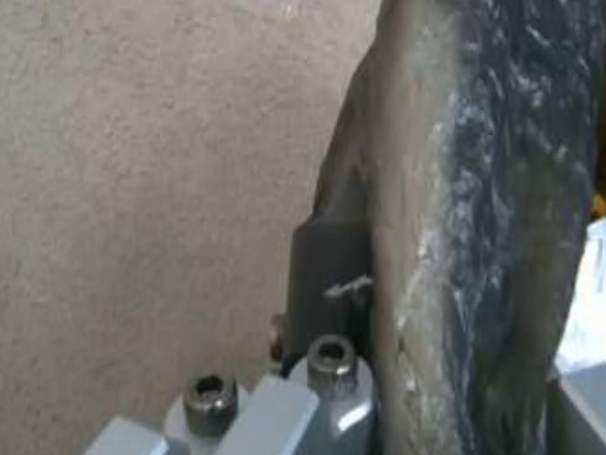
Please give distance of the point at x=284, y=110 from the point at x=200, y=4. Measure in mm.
77 millimetres
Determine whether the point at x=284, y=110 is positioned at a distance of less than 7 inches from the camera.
No
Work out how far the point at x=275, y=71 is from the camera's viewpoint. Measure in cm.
41.1 centimetres
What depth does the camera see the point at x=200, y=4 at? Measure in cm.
39.8 centimetres
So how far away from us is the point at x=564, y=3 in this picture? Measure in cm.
12.9 centimetres
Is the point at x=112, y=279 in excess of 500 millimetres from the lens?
No
